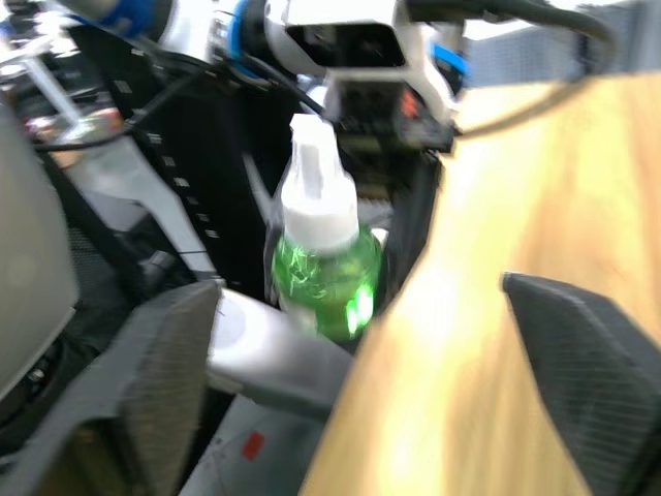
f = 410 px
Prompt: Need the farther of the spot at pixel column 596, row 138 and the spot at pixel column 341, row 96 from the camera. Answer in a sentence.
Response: The spot at pixel column 596, row 138 is further.

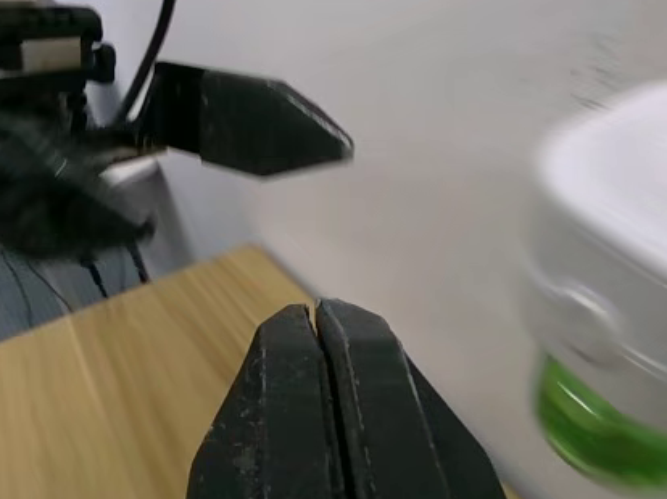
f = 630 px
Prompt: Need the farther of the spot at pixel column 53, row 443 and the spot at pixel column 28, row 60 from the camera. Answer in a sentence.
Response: The spot at pixel column 53, row 443 is further.

